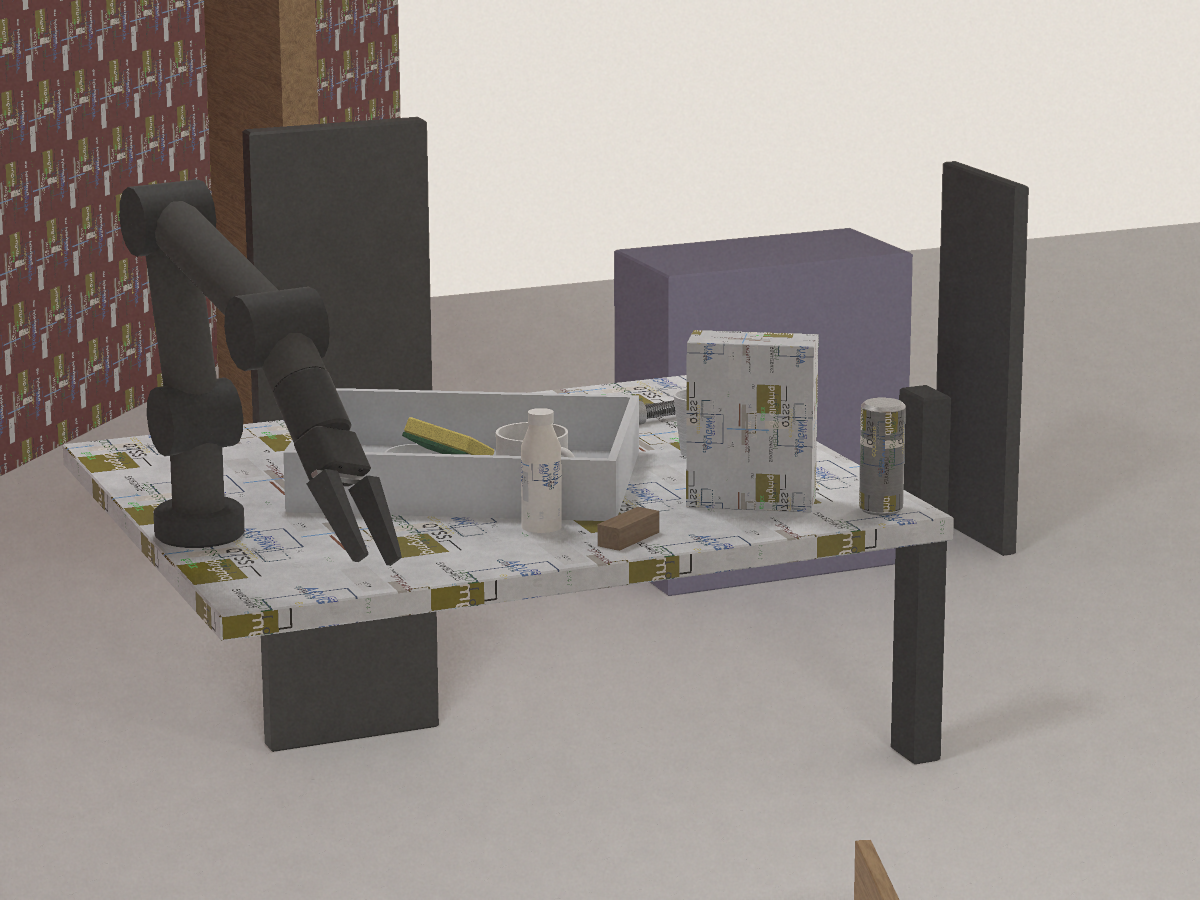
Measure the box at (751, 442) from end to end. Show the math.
Real size ≈ 21.4 cm
Edges: (750, 509), (753, 332)
Size in the image = √((753 - 750)² + (509 - 332)²) = 177 px
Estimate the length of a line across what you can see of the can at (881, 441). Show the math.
Real size ≈ 14.0 cm
Edges: (880, 514), (883, 398)
Size in the image = √((883 - 880)² + (514 - 398)²) = 116 px
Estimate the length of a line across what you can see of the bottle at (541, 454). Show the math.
Real size ≈ 14.8 cm
Edges: (541, 408), (541, 532)
Size in the image = 532 - 408 = 124 px
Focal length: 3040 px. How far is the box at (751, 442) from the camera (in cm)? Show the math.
Depth = focal length · real size / size in the image = 3040 · 21.4 / 177 = 367.5 cm
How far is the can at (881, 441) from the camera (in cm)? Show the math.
Depth = focal length · real size / size in the image = 3040 · 14.0 / 116 = 366.9 cm
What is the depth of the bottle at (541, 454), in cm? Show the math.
Depth = focal length · real size / size in the image = 3040 · 14.8 / 124 = 362.8 cm
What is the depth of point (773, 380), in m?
3.617
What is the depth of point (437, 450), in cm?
377.0
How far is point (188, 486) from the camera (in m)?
3.530
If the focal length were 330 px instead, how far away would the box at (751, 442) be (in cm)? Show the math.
Depth = focal length · real size / size in the image = 330 · 21.4 / 177 = 39.9 cm
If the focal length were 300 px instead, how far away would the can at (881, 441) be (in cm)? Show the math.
Depth = focal length · real size / size in the image = 300 · 14.0 / 116 = 36.2 cm
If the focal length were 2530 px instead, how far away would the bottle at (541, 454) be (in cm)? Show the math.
Depth = focal length · real size / size in the image = 2530 · 14.8 / 124 = 302.0 cm
